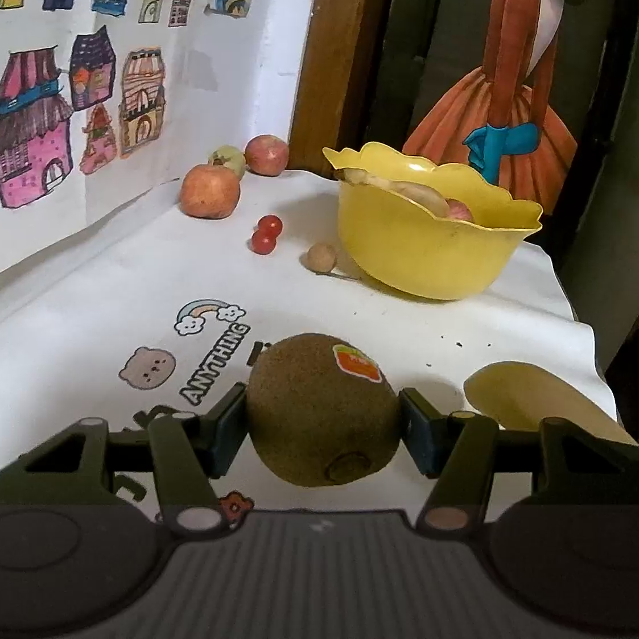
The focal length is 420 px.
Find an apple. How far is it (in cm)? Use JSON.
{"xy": [210, 190], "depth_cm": 43.0}
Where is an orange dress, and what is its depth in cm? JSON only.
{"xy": [494, 95], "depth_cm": 87.7}
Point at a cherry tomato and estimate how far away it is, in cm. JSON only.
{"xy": [269, 224], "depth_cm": 43.3}
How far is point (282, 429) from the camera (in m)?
0.12
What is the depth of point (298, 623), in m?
0.04
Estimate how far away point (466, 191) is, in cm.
46.2
